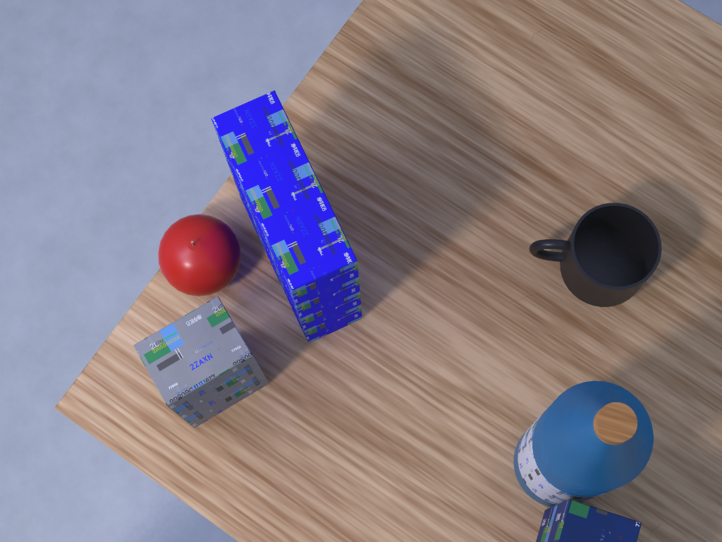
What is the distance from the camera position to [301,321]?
3.649 feet

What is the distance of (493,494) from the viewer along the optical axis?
1174 mm

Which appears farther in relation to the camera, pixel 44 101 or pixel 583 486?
pixel 44 101

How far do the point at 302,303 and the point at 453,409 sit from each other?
0.763ft

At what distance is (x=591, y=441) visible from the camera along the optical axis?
906 mm

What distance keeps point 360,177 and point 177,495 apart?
1.241ft

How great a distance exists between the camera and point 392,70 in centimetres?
129.1

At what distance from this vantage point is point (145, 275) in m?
2.01

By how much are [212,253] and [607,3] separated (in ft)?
1.71

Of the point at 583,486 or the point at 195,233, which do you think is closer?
the point at 583,486

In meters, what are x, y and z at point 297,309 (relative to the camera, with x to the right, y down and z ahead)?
(-0.057, 0.034, 1.064)

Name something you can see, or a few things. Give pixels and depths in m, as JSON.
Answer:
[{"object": "mug", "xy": [606, 254], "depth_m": 1.230}]

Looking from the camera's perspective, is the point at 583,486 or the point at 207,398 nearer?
the point at 583,486

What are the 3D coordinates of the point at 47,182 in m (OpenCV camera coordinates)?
(-0.544, -0.153, 2.060)

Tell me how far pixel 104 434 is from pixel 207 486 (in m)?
0.12

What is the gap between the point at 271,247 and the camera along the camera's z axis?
1004 millimetres

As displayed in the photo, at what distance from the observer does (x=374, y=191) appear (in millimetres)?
1256

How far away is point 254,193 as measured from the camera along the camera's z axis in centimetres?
101.6
